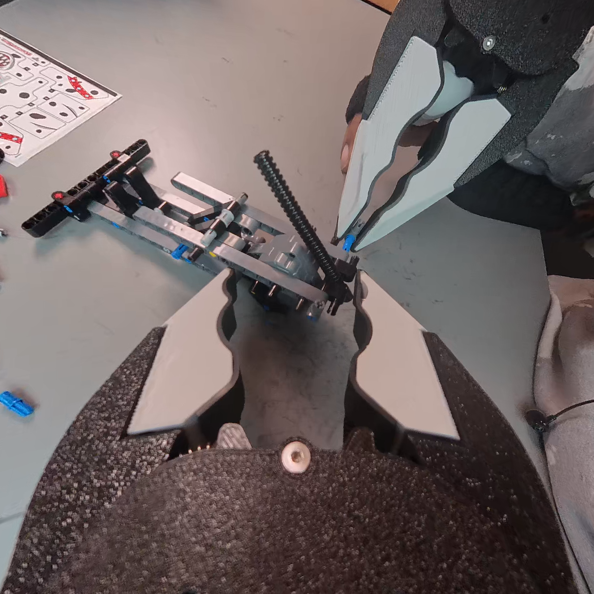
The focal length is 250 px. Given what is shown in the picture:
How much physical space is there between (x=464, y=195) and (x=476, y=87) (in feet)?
0.478

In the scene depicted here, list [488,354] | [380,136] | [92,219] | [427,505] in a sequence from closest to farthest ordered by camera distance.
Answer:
[427,505]
[380,136]
[92,219]
[488,354]

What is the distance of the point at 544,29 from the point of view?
0.376ft

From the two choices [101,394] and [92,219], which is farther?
[92,219]

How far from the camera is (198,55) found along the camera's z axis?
0.264m

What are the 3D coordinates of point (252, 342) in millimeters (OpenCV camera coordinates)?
(-30, 31, 166)

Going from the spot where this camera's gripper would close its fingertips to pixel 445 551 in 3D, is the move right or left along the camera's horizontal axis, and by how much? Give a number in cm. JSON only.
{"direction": "right", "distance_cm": 2.4}

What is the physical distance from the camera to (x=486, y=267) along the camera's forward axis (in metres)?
0.244

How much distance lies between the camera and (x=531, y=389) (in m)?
0.203

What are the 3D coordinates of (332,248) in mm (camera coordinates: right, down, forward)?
(20, -28, 145)

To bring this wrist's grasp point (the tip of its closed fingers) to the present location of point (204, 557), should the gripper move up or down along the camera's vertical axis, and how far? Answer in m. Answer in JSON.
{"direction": "down", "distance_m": 0.056}

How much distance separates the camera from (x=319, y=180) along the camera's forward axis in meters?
0.238

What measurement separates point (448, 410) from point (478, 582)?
0.033 metres

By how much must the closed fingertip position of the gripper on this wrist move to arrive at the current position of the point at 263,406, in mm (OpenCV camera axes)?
(-20, 82, 1)

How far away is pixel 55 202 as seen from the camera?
0.158m

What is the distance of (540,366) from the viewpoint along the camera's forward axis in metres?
0.208

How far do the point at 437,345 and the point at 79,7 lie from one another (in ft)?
1.430

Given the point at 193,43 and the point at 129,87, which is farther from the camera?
the point at 193,43

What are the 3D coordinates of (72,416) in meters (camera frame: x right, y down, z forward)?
(-0.118, 0.063, 0.131)

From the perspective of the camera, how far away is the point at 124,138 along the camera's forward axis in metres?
0.204

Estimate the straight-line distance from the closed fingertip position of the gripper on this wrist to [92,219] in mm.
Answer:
148

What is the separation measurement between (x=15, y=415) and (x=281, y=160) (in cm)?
25.3

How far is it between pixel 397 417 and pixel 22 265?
8.55 inches

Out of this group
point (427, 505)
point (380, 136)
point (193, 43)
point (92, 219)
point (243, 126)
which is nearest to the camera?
point (427, 505)

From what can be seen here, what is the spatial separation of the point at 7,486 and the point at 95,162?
20.5cm

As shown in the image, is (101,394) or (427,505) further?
(101,394)

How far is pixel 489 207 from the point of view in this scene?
0.865 feet
